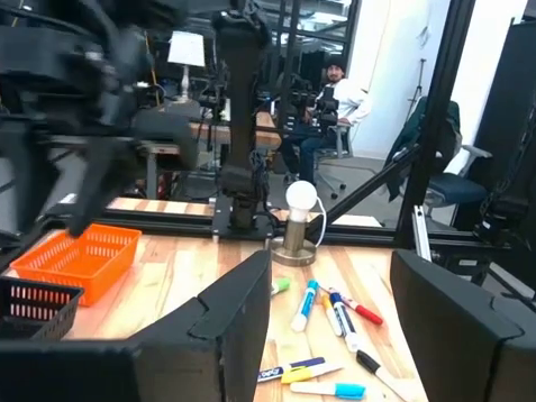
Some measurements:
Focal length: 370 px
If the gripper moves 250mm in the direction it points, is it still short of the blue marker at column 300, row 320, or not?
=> yes
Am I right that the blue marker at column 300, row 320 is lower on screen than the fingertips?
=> yes
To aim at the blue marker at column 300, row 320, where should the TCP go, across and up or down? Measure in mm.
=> left 12mm / down 275mm
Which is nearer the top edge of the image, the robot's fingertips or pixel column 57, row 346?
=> the robot's fingertips
